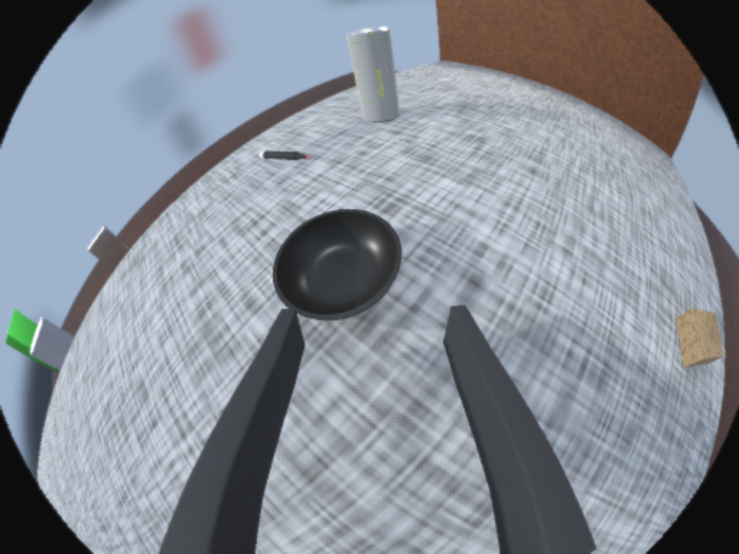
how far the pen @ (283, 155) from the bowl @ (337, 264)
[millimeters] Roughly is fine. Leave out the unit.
188
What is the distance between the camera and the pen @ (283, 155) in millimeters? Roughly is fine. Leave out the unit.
259
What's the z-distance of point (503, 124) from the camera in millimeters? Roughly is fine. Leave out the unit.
255
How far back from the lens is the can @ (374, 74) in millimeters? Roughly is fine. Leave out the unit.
222
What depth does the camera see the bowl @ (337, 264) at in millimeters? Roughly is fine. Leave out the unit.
164
